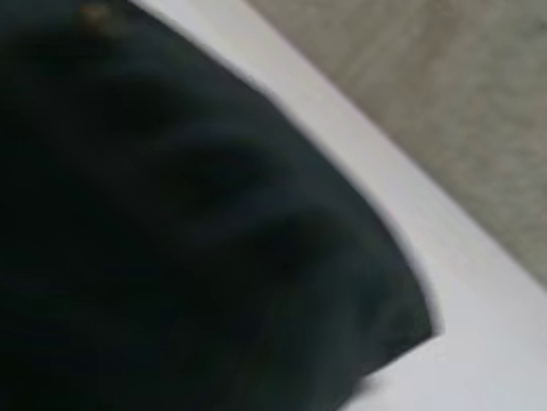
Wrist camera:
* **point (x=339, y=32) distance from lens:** 0.76 meters.
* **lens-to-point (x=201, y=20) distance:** 0.61 meters.
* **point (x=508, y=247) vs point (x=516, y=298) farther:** Point (x=508, y=247).
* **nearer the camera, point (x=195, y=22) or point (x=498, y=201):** Point (x=195, y=22).
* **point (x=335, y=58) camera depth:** 0.76 meters.
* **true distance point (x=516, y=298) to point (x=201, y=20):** 0.31 meters.
